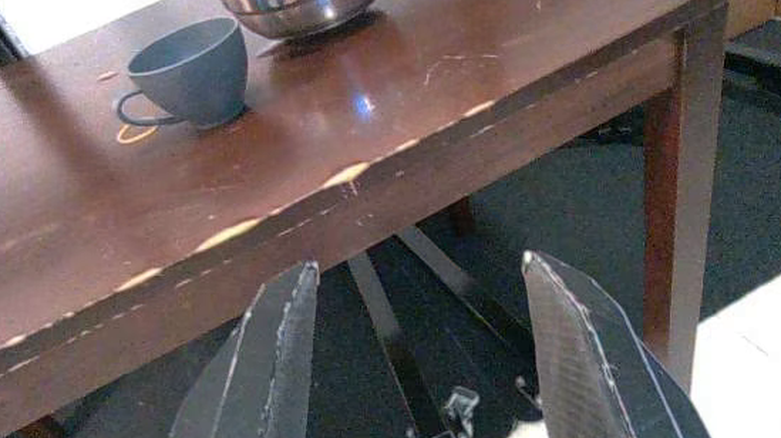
If air were blown at the blue-grey mug from the photo's middle outward, which way would the blue-grey mug be pushed, left or right?
Answer: left
Would the blue-grey mug survive a crop that discards the right half of the image?
Answer: yes
